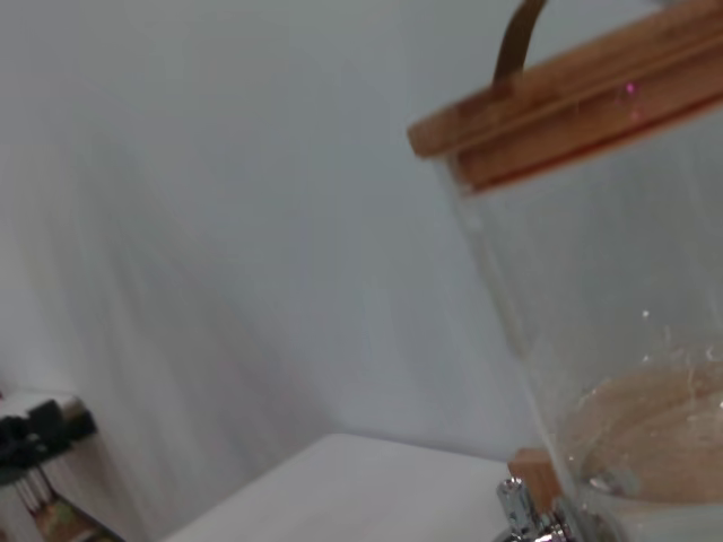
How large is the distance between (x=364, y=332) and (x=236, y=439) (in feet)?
1.811

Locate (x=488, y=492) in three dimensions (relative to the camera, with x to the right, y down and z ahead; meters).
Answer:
(0.111, 0.205, 0.640)

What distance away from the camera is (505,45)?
27.4 centimetres

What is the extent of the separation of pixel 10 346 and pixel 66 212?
1.358m

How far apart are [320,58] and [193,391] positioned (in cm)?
82.6

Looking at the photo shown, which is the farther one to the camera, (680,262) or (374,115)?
(374,115)

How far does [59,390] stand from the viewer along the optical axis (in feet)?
7.198

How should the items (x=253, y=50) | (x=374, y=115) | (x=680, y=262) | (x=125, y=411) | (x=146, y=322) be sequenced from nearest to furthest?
1. (x=680, y=262)
2. (x=374, y=115)
3. (x=253, y=50)
4. (x=146, y=322)
5. (x=125, y=411)

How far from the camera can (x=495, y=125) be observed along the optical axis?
0.699 ft

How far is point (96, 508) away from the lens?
261.1 centimetres

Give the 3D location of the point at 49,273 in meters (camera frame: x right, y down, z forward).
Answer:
(-0.810, 0.001, 1.747)

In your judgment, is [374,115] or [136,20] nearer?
[374,115]

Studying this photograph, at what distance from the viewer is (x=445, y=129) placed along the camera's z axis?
9.96 inches

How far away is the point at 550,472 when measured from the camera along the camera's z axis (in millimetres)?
338

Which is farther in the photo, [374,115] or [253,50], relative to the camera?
[253,50]

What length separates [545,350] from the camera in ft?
1.867

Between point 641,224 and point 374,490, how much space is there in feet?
1.439

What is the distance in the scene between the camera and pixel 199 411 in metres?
1.312

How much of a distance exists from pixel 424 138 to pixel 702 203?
19.3cm

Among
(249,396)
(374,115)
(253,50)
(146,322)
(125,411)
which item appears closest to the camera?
(374,115)

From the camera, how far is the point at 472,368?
66.2cm

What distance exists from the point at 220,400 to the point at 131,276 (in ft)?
0.993

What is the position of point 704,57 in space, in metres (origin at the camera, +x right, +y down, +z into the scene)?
(0.093, -0.060, 0.193)
